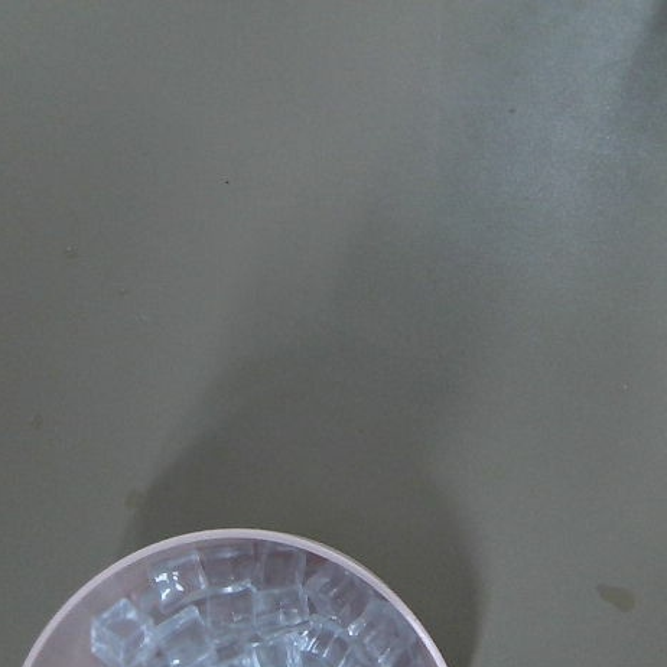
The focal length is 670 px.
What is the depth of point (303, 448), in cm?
38.2
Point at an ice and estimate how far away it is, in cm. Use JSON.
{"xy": [121, 631], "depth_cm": 31.6}
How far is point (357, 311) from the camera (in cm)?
38.9
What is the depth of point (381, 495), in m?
0.38
